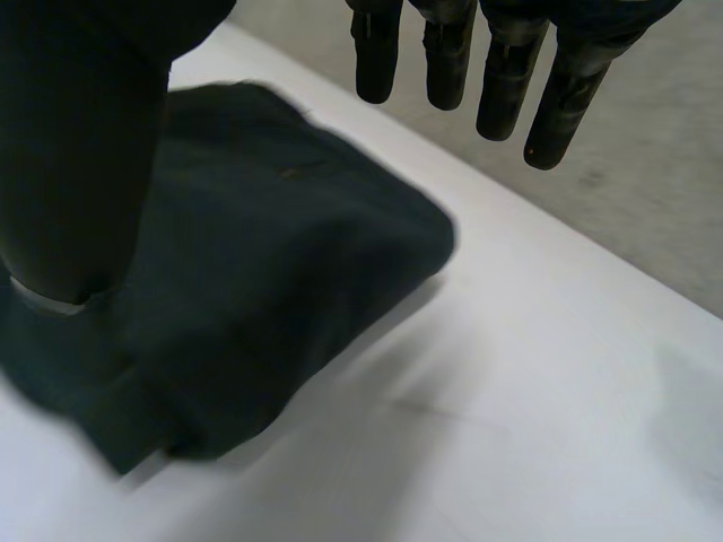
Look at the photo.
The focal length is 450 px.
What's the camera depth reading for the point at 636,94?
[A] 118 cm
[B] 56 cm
B
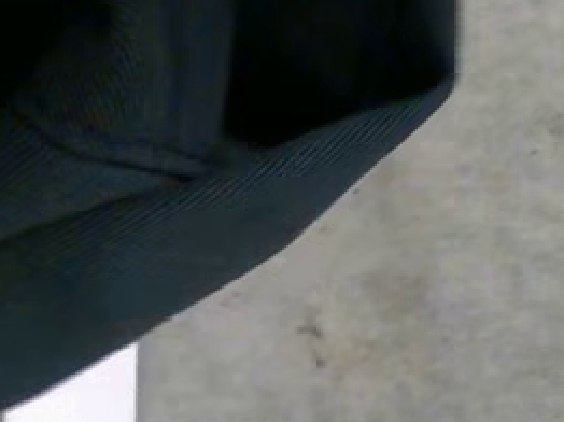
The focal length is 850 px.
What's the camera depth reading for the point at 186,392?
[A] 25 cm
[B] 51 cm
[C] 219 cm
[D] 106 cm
B
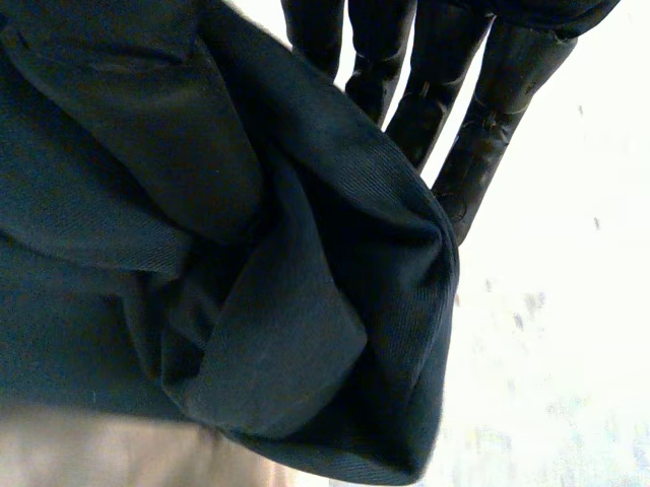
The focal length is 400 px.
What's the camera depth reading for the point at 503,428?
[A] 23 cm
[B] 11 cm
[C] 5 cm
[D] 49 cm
D
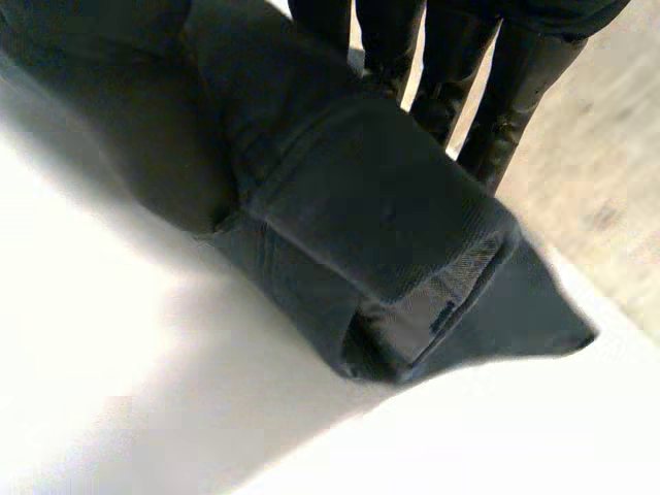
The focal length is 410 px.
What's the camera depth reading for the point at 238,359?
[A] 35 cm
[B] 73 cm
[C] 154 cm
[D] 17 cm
D
